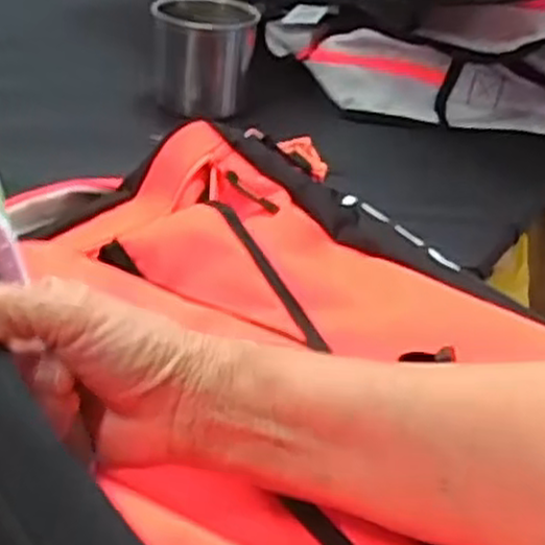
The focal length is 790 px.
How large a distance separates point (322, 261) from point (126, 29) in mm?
605

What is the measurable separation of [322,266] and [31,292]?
260 mm

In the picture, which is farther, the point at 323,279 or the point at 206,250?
the point at 323,279

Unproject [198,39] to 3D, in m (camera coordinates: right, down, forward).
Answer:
(-0.067, -0.213, 0.732)

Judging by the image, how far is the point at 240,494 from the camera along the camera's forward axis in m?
0.365

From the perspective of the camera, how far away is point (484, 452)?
0.998ft

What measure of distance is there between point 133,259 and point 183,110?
1.148 ft

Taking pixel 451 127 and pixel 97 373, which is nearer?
pixel 97 373

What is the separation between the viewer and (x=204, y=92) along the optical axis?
76.6 cm

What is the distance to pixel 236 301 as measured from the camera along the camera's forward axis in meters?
0.442

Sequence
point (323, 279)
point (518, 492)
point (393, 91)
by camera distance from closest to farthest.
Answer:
point (518, 492) < point (323, 279) < point (393, 91)

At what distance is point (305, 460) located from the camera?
32.3 cm

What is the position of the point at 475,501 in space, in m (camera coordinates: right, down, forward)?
(0.078, 0.088, 0.305)

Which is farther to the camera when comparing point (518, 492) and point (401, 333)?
point (401, 333)

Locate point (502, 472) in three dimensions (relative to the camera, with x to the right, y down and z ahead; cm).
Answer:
(8.8, 7.6, 30.2)

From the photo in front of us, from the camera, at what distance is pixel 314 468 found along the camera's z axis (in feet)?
1.059

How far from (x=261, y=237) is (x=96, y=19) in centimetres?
65.1

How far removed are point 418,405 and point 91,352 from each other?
0.428ft

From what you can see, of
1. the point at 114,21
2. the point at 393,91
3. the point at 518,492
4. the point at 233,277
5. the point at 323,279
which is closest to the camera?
the point at 518,492

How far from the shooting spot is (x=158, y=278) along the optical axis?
0.448 m

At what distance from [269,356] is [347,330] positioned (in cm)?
16.8

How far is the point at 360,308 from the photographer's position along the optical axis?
50.6 cm

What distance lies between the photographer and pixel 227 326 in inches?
16.97
